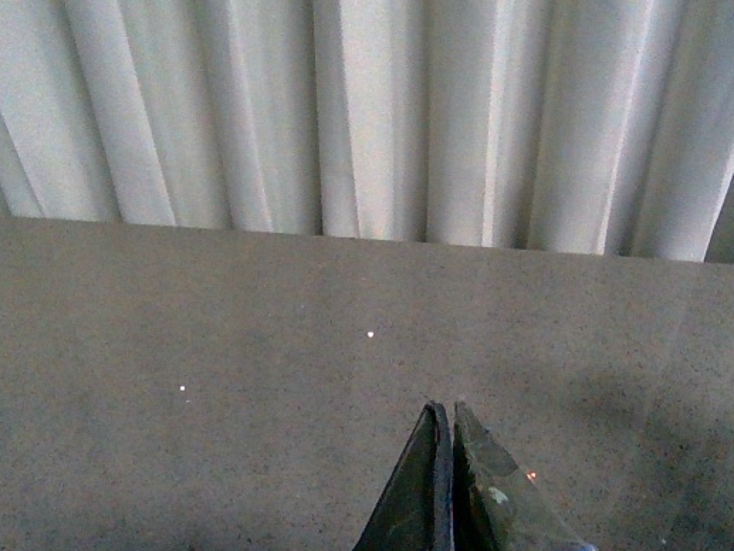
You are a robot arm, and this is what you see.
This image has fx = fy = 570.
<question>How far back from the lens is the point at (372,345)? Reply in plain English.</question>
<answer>The point at (372,345) appears at a camera distance of 0.534 m.</answer>
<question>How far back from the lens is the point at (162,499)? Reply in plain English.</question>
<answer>The point at (162,499) appears at a camera distance of 0.382 m.</answer>
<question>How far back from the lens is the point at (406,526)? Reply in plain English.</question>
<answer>The point at (406,526) appears at a camera distance of 0.066 m.</answer>
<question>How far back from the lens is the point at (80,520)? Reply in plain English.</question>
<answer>The point at (80,520) appears at a camera distance of 0.369 m.</answer>
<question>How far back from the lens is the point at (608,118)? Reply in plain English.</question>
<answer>The point at (608,118) appears at a camera distance of 0.605 m.</answer>
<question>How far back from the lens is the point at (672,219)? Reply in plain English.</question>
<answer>The point at (672,219) appears at a camera distance of 0.658 m.</answer>
